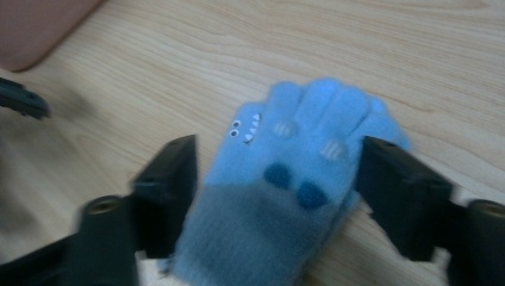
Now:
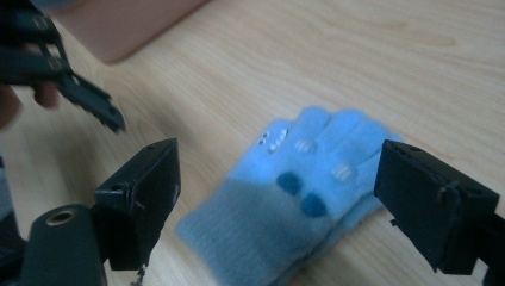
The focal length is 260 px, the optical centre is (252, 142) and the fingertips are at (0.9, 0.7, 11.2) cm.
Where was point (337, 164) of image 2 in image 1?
[325, 143]
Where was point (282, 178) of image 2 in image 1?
[270, 171]
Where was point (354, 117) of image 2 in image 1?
[328, 86]
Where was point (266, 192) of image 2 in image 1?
[254, 192]
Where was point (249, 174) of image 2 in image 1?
[230, 174]
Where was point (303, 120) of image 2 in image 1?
[274, 100]
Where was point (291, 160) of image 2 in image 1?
[273, 148]
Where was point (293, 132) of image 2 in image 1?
[267, 116]
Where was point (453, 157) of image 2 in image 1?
[431, 110]
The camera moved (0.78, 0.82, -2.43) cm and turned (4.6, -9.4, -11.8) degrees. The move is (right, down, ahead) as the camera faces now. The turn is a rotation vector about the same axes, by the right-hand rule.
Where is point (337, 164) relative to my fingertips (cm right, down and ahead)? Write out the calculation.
In image 1: (325, 143)
Lens distortion: small
With the camera's turn undone = (325, 143) rotated by (-4.6, 9.4, 11.8) degrees = (370, 185)
Disparity in x = 370 - 337 = 33 px
Pixels from centre = 370 - 252 = 118 px
Depth = (focal length × move right - pixels from centre × move ahead) / disparity = (260 × 0.78 - 118 × (-2.43)) / 33 = (202.8 - (-286.74)) / 33 = 489.54 / 33 = 14.8 cm
Right of the camera = (x - centre x) × depth / focal length = (337 - 252) × 14.8 / 260 = 4.8 cm
Down from the camera = (y - centre y) × depth / focal length = (164 - 142) × 14.8 / 260 = 1.3 cm
From the fingertips = (right, down, depth) - fingertips = (4.8, 1.3, 14.8) - (0.9, 0.7, 11.2) = (3.9, 0.6, 3.6) cm
Would closing now pinch that exact spot? no
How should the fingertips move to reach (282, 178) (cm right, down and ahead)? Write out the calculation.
In image 1: (270, 171)
Lens distortion: small
With the camera's turn undone = (270, 171) rotated by (-4.6, 9.4, 11.8) degrees = (305, 201)
Disparity in x = 305 - 282 = 23 px
Pixels from centre = 305 - 252 = 53 px
Depth = (focal length × move right - pixels from centre × move ahead) / disparity = (260 × 0.78 - 53 × (-2.43)) / 23 = (202.8 - (-128.79)) / 23 = 331.59 / 23 = 14.4 cm
Right of the camera = (x - centre x) × depth / focal length = (282 - 252) × 14.4 / 260 = 1.7 cm
Down from the camera = (y - centre y) × depth / focal length = (178 - 142) × 14.4 / 260 = 2.0 cm
From the fingertips = (right, down, depth) - fingertips = (1.7, 2.0, 14.4) - (0.9, 0.7, 11.2) = (0.8, 1.3, 3.2) cm
Would closing now pinch that exact spot? no
